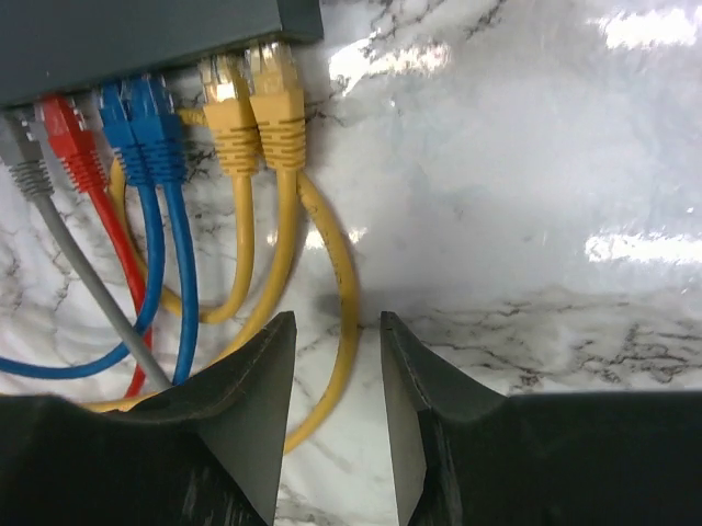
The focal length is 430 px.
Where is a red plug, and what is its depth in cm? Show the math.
Position in the image: (71, 141)
Endpoints: (54, 153), (93, 134)
Span in pixels = √((93 − 54)² + (153 − 134)²) = 43 px
True span ≈ 1.5 cm
Depth = focal length × true span ÷ span in pixels = 430 × 1.5 ÷ 43 = 15.0 cm
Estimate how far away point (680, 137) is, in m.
0.103
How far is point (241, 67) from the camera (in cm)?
12.2
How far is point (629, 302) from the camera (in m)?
0.121
